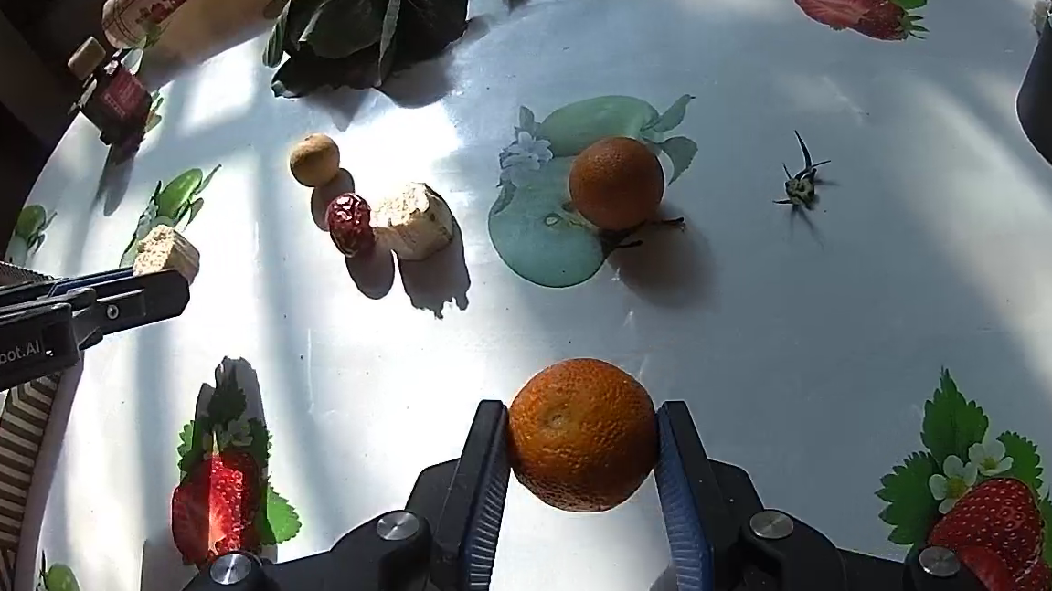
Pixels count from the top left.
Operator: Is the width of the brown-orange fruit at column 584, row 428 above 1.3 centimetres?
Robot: Yep.
